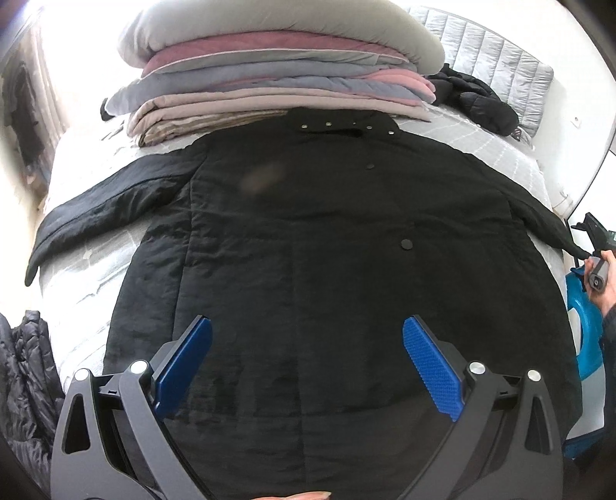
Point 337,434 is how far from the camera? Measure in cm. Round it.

14 cm

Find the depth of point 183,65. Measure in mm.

389 mm

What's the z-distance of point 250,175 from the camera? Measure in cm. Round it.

31 cm

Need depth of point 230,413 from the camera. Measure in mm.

141 mm

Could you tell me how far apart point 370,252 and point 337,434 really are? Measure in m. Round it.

0.18 m

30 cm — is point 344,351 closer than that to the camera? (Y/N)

Y

